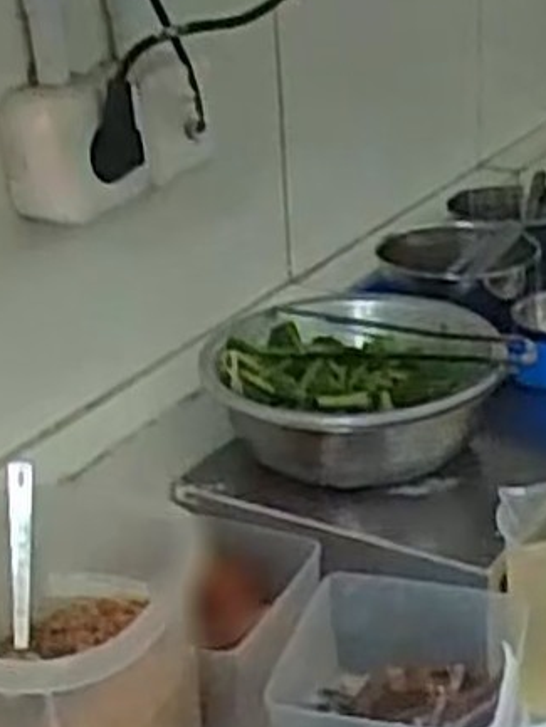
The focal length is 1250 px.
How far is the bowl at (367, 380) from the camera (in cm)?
94.1
